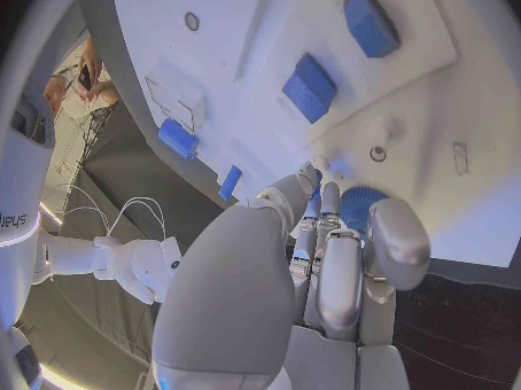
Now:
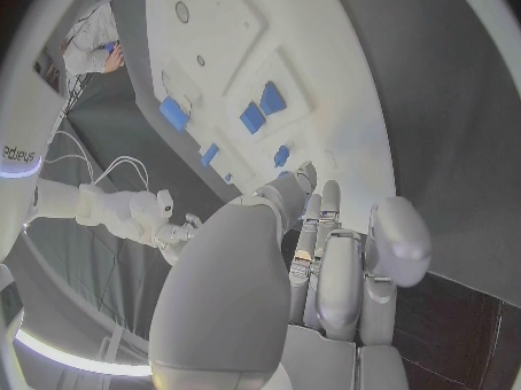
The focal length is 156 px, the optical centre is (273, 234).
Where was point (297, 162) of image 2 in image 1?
[389, 170]
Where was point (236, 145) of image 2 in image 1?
[269, 160]
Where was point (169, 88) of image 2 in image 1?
[161, 102]
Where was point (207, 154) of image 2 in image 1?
[226, 183]
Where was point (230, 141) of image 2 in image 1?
[258, 157]
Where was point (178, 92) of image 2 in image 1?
[171, 100]
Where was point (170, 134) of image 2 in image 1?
[185, 169]
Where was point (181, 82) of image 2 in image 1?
[173, 82]
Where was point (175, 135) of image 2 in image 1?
[190, 169]
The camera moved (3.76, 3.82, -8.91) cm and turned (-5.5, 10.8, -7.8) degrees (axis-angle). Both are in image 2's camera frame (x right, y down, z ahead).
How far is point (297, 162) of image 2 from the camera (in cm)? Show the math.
In image 1: (389, 170)
Lens distortion: too large to triangulate
Depth by eye ≈ 18.8 cm
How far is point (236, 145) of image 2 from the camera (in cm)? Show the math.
In image 1: (269, 160)
Lens distortion: too large to triangulate
Depth by eye ≈ 23.9 cm
